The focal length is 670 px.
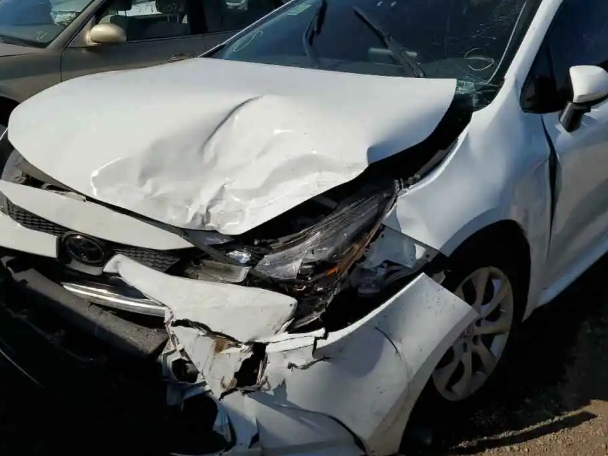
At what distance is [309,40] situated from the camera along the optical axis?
3275 millimetres

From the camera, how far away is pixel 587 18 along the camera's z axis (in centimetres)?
318

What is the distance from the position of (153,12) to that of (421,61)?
3.23 metres

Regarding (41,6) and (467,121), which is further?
(41,6)

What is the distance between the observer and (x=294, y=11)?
3638mm

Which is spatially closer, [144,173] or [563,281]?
[144,173]

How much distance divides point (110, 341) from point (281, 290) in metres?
0.57

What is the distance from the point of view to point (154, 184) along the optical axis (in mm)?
2219

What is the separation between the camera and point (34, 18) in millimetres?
5212

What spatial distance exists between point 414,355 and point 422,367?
0.21ft

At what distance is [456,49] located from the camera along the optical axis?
2.92 meters

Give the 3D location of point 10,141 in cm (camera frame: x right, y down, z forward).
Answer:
(-115, -34, 271)

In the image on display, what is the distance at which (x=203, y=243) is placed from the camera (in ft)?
6.90

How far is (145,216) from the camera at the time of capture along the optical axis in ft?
7.14

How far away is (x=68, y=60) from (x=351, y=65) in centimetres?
269

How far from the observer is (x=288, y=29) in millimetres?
3470

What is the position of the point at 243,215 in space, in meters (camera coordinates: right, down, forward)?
(-0.19, -0.04, 2.12)

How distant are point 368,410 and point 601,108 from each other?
1.88 m

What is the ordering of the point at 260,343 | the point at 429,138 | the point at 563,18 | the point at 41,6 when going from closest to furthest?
the point at 260,343 → the point at 429,138 → the point at 563,18 → the point at 41,6

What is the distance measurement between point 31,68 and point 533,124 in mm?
3545

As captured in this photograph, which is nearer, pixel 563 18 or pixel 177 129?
pixel 177 129

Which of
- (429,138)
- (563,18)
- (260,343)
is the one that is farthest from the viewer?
(563,18)

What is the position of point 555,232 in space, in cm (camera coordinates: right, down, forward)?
(105, 2, 277)
